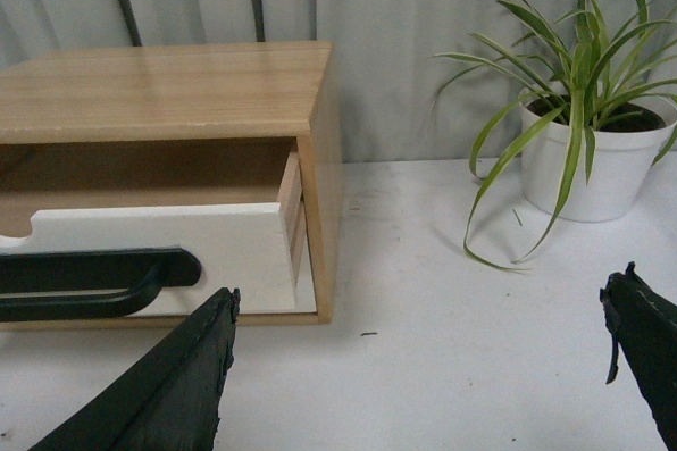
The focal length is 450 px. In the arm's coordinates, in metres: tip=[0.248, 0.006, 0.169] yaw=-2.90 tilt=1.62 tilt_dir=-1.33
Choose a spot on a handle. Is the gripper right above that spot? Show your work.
Handle: pixel (92, 283)
Going straight down, the gripper lands: below the picture
Offset right in the picture ≈ -0.176 m
Offset up in the picture ≈ 0.137 m
Picture right, in the arm's axes = (cos(yaw), sin(yaw)) = (cos(-2.90), sin(-2.90)) = (-0.971, -0.239)
Picture up, in the arm's axes = (-sin(yaw), cos(yaw)) = (0.239, -0.971)
Move = offset right × picture right + offset up × picture up = -0.176 × (-0.971, -0.239) + 0.137 × (0.239, -0.971) = (0.204, -0.091) m
Target = tip + move = (0.248, 0.006) + (0.204, -0.091) = (0.452, -0.085) m
Length of the move = √(0.204² + (-0.091)²) = 0.223 m
Lined up (within 0.02 m)? 0.223 ≥ 0.02, so no
